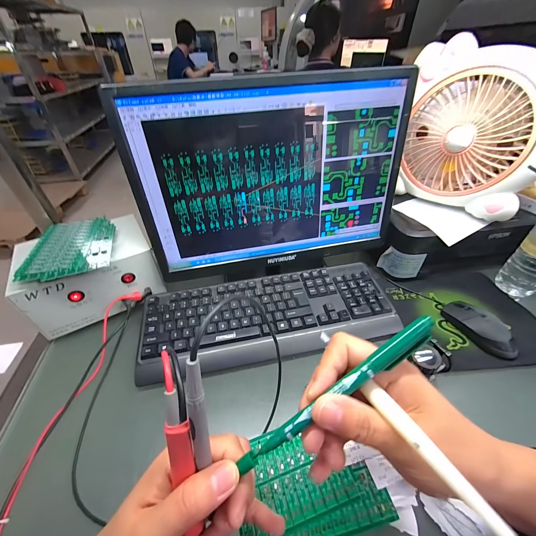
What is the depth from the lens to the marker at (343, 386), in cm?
15.6
